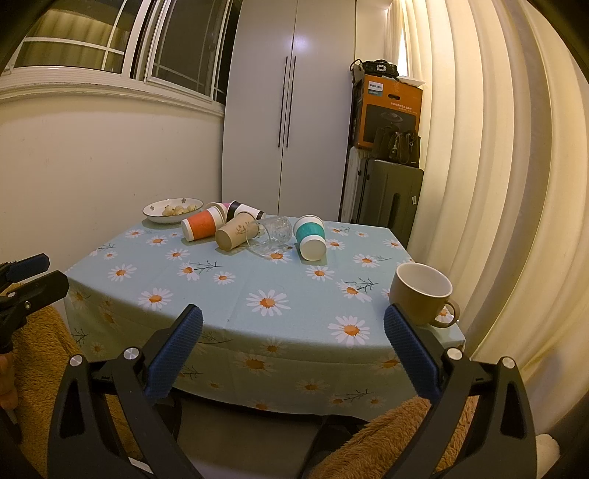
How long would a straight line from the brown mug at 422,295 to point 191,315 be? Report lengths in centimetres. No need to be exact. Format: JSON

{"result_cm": 29}

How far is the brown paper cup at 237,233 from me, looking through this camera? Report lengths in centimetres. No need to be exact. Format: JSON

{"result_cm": 48}

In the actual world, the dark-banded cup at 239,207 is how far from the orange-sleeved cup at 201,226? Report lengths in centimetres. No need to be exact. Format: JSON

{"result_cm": 12}

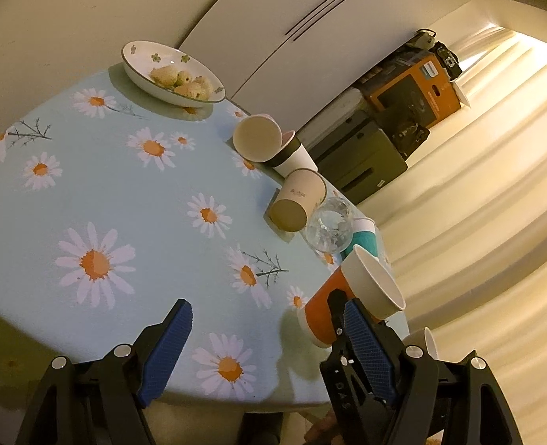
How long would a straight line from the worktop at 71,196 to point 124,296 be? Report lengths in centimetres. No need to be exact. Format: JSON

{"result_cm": 10}

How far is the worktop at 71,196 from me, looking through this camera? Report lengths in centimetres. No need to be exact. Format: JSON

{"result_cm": 15}

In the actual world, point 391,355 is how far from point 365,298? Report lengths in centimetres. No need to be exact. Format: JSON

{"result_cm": 13}

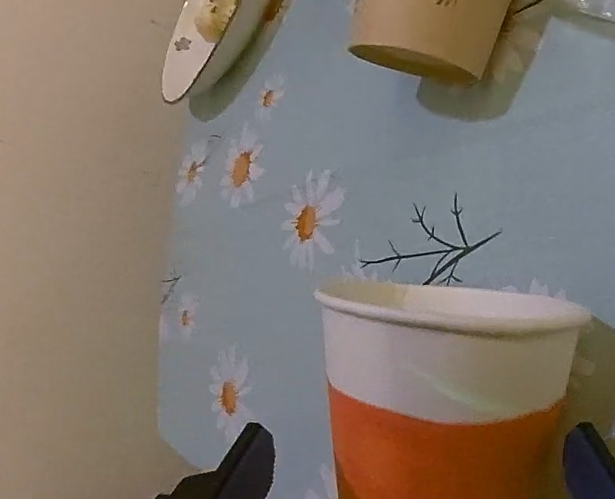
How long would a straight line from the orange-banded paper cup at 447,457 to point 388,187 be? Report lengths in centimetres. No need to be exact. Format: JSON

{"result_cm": 14}

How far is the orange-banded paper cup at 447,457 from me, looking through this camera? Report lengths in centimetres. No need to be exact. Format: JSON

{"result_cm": 9}

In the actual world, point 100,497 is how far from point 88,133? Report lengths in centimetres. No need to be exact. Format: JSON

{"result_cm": 55}

